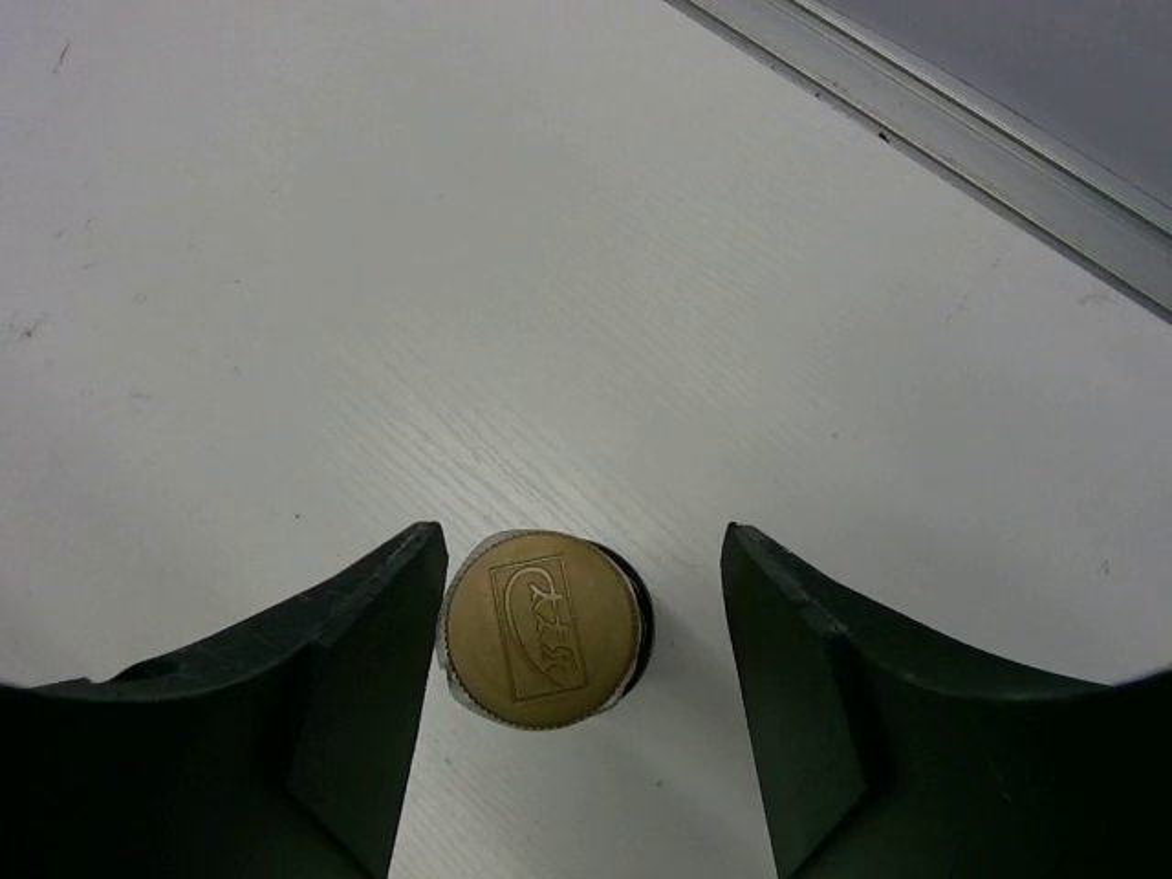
Side to side, the width of the yellow cap at [539, 623] is about 2.8 centimetres.
